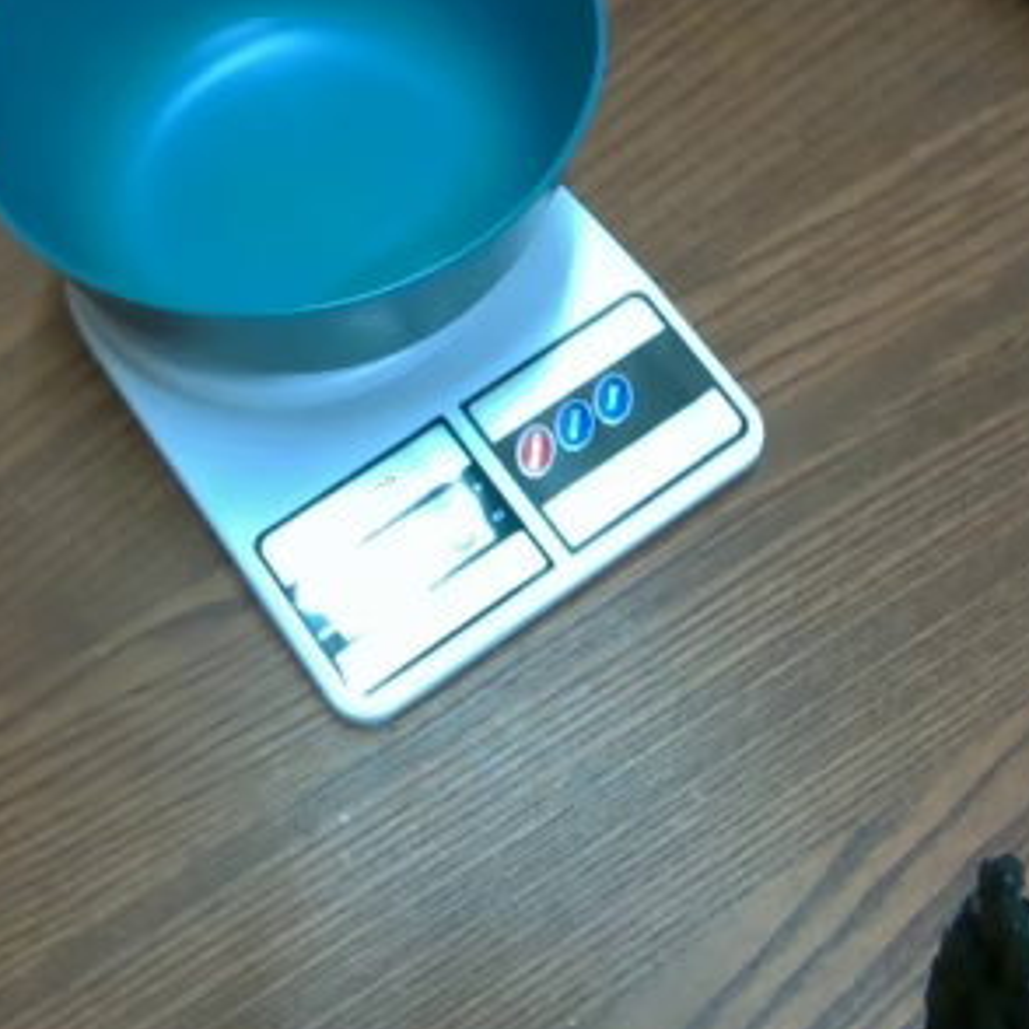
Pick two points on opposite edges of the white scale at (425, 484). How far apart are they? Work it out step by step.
True span ≈ 15.1 cm
Opposite edges: (210, 520), (620, 246)
Span in the image = √((620 − 210)² + (520 − 246)²) = 493 px
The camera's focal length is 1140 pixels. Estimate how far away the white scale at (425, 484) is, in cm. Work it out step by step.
Distance = focal length × true span ÷ span in the image = 1140 × 15.1 ÷ 493 = 34.9 cm
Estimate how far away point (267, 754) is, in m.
0.324
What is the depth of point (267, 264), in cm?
34.0
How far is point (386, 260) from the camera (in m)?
0.337
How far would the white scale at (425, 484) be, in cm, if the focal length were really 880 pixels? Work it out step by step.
Distance = focal length × true span ÷ span in the image = 880 × 15.1 ÷ 493 = 27.0 cm
